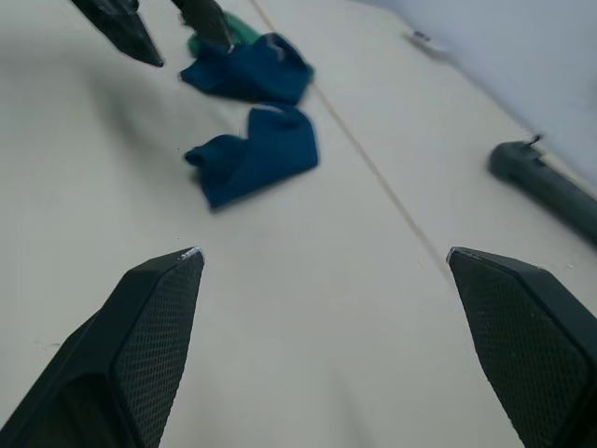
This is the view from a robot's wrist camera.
Query: Guess how far pixel [176, 274] is from the lens. In cm, please.
Result: ~8.1 centimeters
Query: Guess how far pixel [506, 364] is from the lens. In cm, please.
Result: ~7.6 centimeters
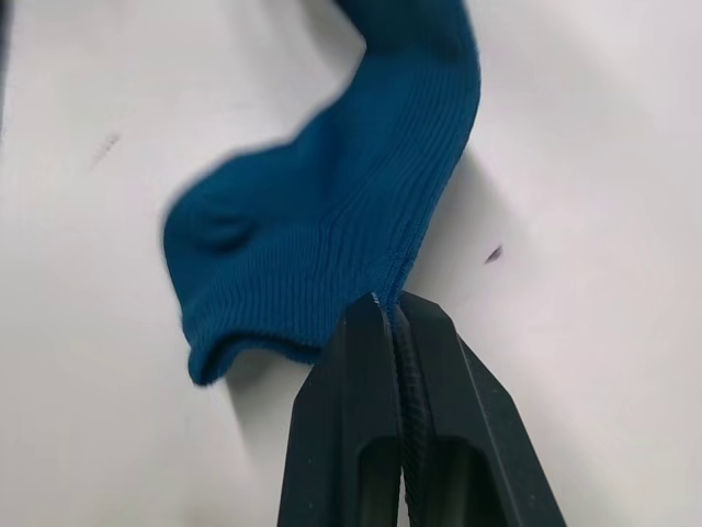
Query: Guess how far pixel [423, 416] is from the lens. In cm, please.
Result: ~6.1 centimeters
Query: Guess how far pixel [362, 257] is from the lens. In cm, please.
Result: ~11.2 centimeters
